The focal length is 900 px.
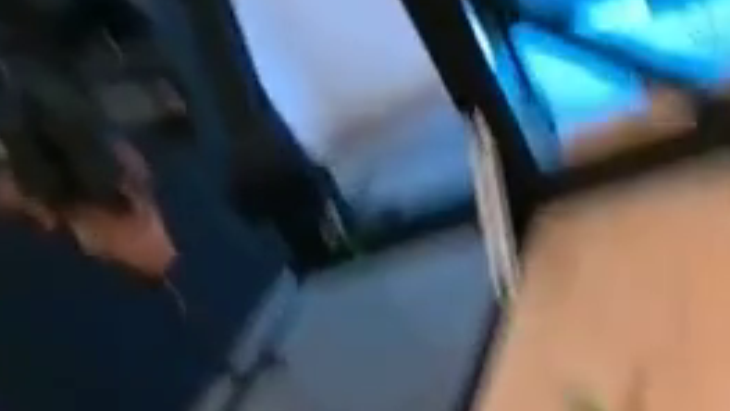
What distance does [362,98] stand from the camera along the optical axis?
353.3 cm

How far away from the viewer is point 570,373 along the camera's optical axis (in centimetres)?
61.9

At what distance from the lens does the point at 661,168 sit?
30.97 inches

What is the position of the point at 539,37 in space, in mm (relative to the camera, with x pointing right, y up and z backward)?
(147, 138, -760)

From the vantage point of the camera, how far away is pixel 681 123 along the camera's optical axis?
31.09 inches

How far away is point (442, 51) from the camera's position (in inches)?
30.56

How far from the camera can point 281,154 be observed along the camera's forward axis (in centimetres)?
91.1

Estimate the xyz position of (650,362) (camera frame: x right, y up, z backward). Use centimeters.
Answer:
(19.3, -10.5, -58.6)

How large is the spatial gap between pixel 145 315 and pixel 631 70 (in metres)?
2.19

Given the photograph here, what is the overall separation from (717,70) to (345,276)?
16.88 inches

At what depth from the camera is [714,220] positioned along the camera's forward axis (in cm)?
68.4

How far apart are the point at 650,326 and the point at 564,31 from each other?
0.874 ft

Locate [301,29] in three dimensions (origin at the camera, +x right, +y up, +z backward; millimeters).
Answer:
(-221, 630, -3408)

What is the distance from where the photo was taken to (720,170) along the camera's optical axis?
2.423 ft

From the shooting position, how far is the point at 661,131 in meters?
0.79
